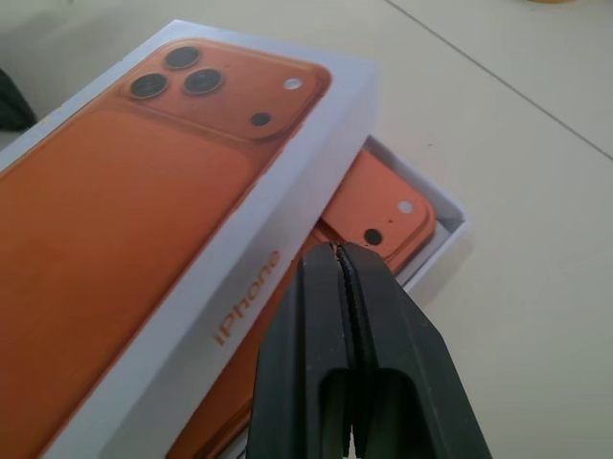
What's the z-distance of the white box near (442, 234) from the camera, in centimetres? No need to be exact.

The white box near (442, 234) sits about 16 centimetres away.

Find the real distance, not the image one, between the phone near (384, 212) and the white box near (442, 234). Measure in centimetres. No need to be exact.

Somewhere around 3 centimetres.

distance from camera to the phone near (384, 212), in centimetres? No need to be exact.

Around 15 centimetres.

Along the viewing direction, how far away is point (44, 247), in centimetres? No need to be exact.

Looks like 10 centimetres.

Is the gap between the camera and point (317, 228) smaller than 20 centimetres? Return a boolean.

True

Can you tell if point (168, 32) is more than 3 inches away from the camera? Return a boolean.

True

